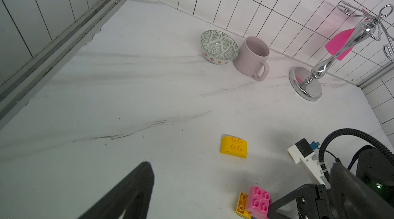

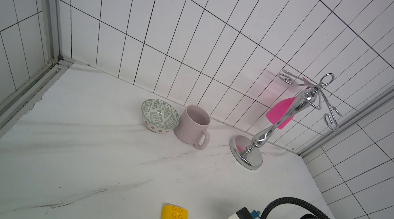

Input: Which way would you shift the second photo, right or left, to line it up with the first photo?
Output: right
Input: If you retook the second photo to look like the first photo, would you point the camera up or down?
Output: down
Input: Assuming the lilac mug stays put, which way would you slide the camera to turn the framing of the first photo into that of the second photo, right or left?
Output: right
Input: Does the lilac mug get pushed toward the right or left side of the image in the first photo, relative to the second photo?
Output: right
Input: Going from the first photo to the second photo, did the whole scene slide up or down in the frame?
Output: down
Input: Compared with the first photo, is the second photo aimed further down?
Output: no
